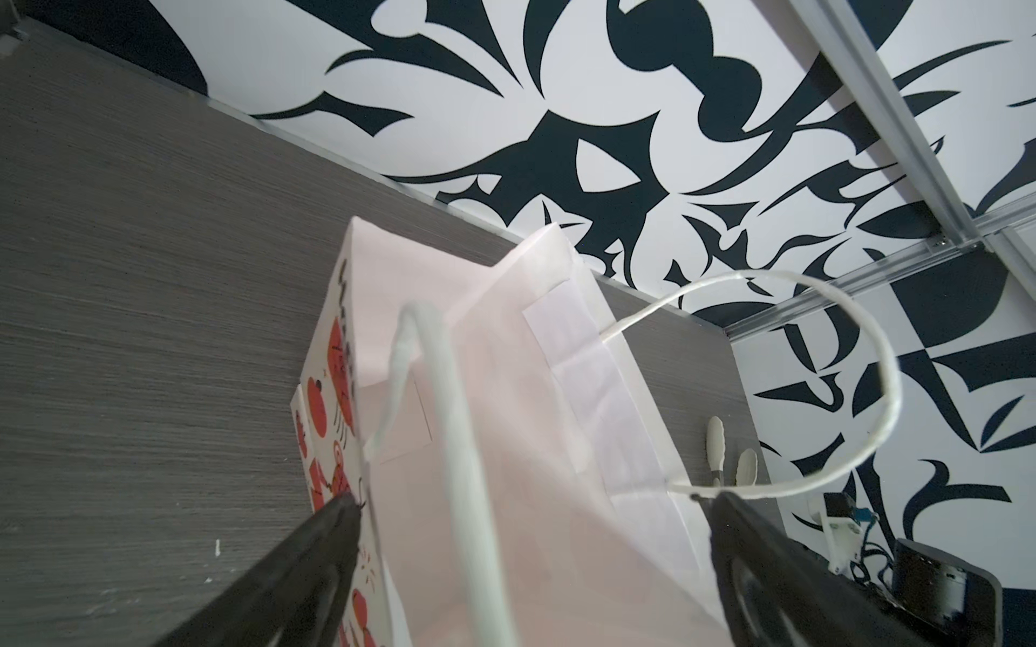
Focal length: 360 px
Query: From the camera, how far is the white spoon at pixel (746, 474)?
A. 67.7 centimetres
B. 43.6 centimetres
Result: A
